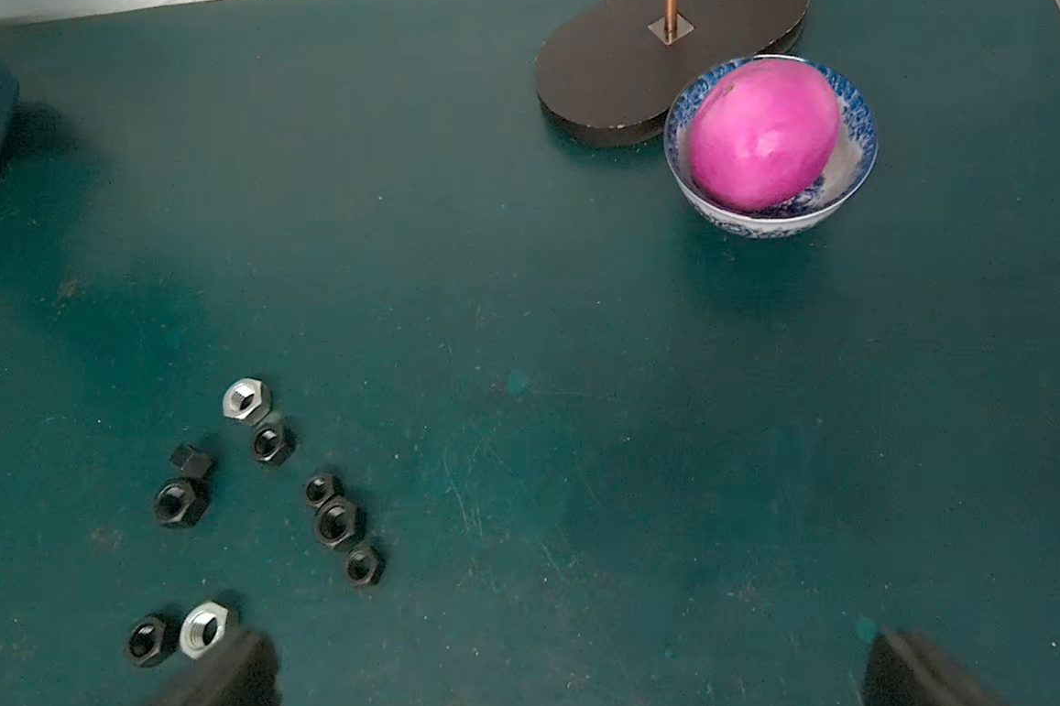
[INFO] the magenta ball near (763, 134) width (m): 0.08
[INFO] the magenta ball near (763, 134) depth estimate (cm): 33
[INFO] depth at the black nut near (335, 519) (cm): 34
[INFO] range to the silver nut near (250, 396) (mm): 385
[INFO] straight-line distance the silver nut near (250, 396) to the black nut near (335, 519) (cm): 10
